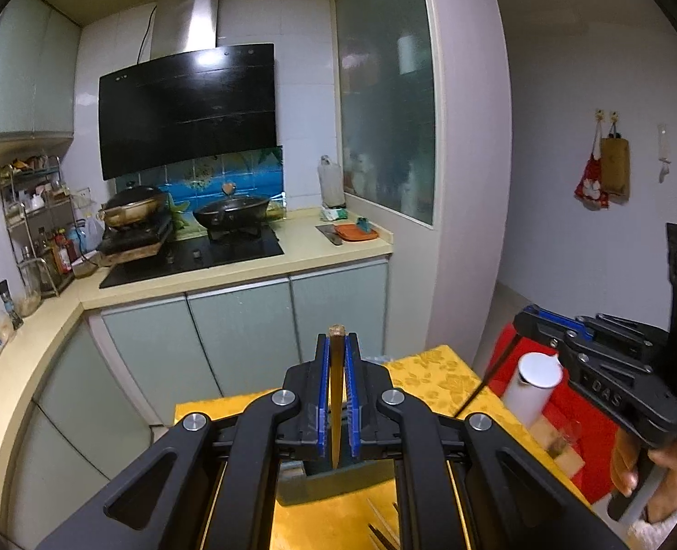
### Okay, the spot at pixel (507, 220) versus the spot at pixel (386, 417): which one's closer to the camera? Format: JSON
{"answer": "spot at pixel (386, 417)"}

### How far is the spot at pixel (345, 196) from where the picture was taken in centimetres? Format: JSON
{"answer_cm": 139.7}

### The spot at pixel (366, 194) vs the spot at pixel (443, 244): is the first one nearer the camera? Format: JSON
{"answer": false}

